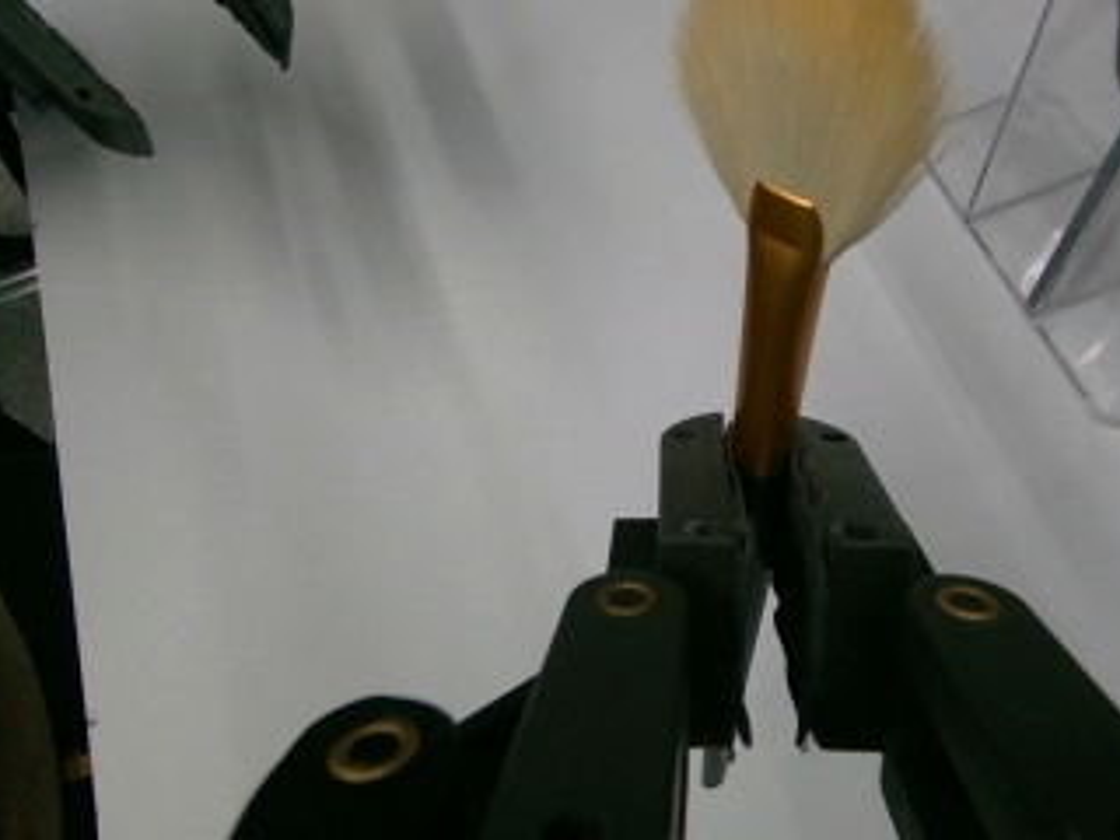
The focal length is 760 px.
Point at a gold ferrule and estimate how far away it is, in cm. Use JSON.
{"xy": [785, 271], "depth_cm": 8.2}
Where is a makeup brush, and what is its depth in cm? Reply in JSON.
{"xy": [831, 131], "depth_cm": 7.8}
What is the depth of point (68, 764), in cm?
31.4
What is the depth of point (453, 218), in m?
0.283
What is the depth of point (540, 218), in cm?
27.8
